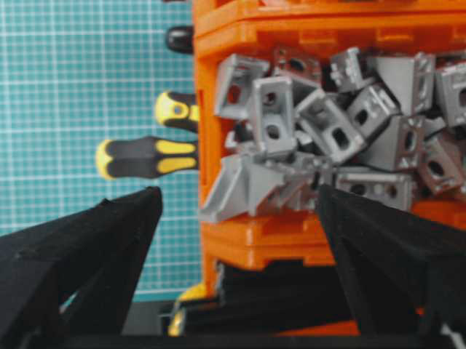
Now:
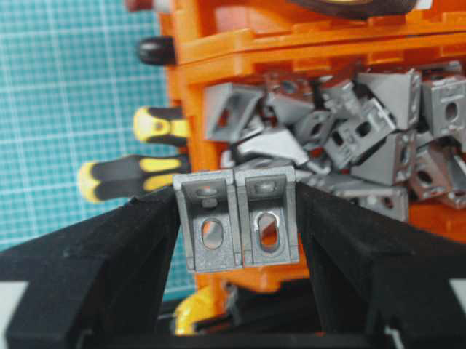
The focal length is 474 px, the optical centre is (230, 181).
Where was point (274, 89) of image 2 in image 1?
[280, 64]
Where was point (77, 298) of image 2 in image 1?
on the gripper
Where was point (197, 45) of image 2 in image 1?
[210, 16]
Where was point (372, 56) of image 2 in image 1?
[381, 33]
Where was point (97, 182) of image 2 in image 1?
[111, 159]
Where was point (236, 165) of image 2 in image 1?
[240, 143]
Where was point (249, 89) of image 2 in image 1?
[255, 61]
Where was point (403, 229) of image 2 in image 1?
on the gripper
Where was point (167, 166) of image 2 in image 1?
[181, 150]
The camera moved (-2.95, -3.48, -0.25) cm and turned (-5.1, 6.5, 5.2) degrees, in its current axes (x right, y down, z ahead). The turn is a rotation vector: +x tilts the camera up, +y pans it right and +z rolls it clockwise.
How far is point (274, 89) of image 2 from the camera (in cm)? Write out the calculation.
Same point in image 1: (280, 64)
Lens distortion: small
Without the rotation = (280, 64) rotated by (5.1, -6.5, -5.2) degrees = (214, 17)
Disparity in y = 17 − 89 = -72 px
Pixels from centre = 17 − 181 = -164 px
Depth = (focal length × move down − pixels from centre × move ahead) ÷ disparity = (474 × (-3.48) − (-164) × (-0.25)) ÷ (-72) = (-1649.52 − 41) ÷ (-72) = -1690.52 ÷ (-72) = 23.5 cm
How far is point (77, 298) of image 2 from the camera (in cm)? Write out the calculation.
Same point in image 1: it moves with the camera, so can't triangulate
Depth by eye ≈ 7.9 cm
